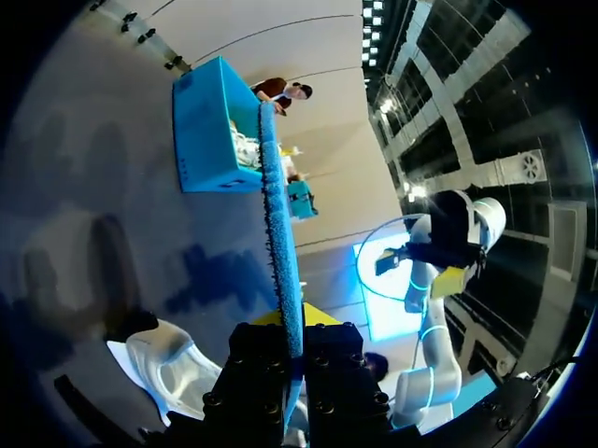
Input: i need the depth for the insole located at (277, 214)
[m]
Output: 0.06
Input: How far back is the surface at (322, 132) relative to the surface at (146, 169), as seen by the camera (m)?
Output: 2.21
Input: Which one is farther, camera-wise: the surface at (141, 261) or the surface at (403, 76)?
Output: surface at (403, 76)
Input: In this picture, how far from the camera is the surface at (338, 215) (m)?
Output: 2.34
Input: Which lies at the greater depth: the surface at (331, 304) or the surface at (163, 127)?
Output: surface at (331, 304)
